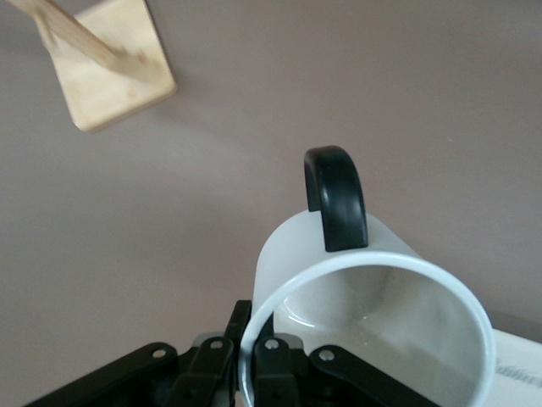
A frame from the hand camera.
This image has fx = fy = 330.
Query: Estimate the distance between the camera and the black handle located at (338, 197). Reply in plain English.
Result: The depth is 0.121 m.
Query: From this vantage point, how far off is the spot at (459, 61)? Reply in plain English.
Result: Maybe 0.418 m.
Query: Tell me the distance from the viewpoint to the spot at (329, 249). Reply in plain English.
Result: Roughly 0.122 m from the viewpoint.
